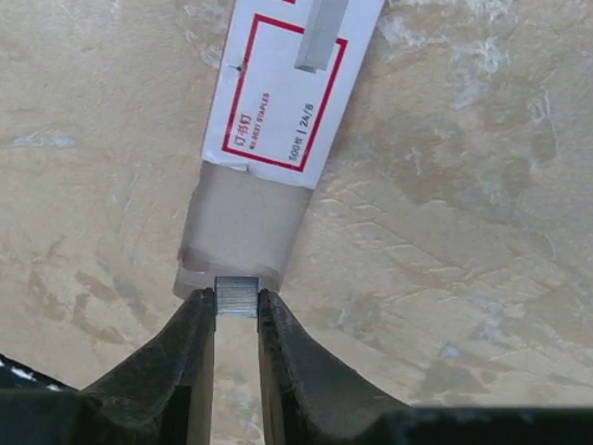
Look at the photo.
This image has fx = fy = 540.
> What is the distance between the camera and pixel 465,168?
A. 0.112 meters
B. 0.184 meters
B
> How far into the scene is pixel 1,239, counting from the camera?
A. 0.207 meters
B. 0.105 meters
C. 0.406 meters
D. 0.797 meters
A
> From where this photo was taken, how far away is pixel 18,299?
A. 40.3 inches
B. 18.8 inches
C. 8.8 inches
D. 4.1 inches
C
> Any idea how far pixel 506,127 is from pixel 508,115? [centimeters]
0.4 centimeters
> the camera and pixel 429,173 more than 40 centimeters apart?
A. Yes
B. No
B
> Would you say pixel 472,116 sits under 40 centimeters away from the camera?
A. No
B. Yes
B
